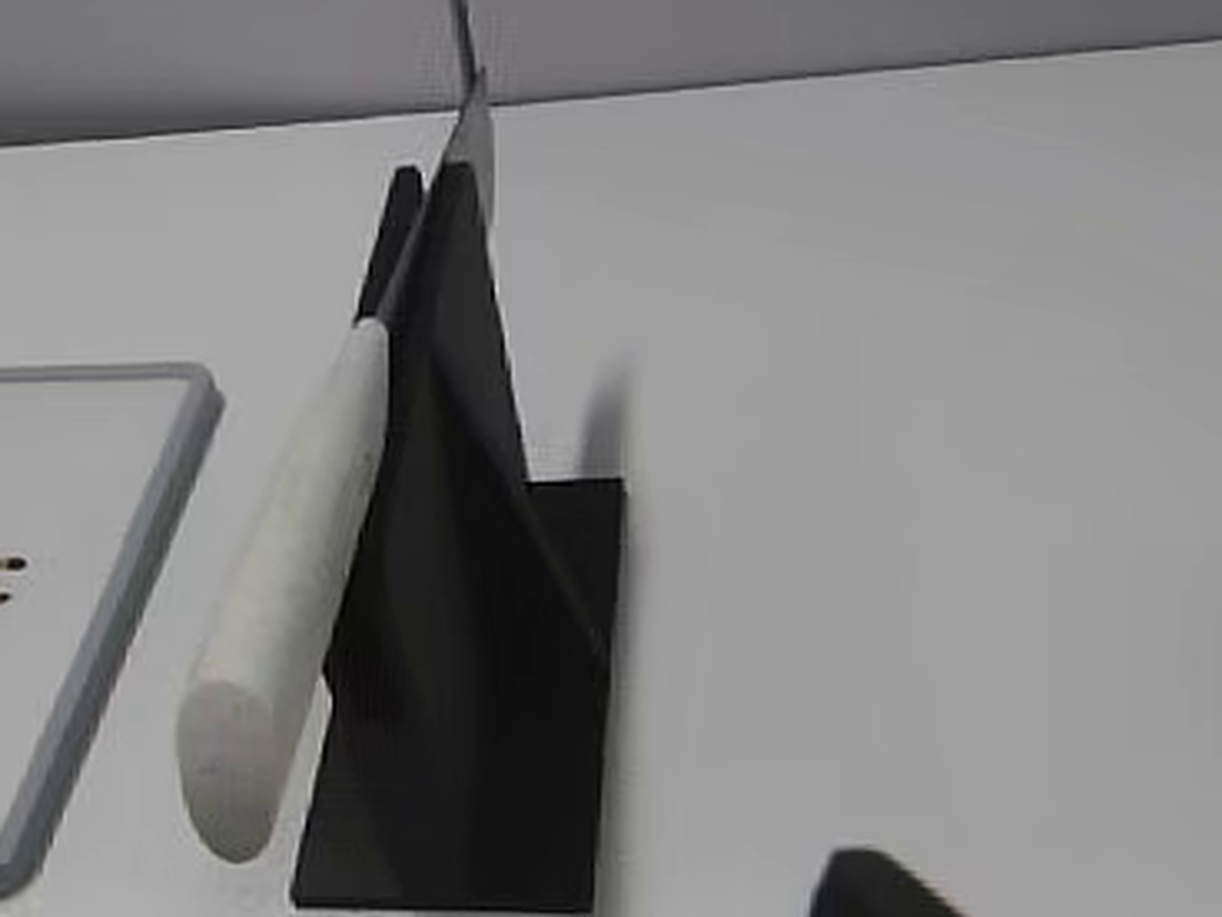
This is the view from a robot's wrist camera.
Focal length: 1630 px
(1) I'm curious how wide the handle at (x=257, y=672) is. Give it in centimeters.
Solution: Maybe 2 centimeters.
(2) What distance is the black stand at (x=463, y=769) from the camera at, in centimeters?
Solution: 40 centimeters or so.
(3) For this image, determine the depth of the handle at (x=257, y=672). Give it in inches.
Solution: 11 inches.
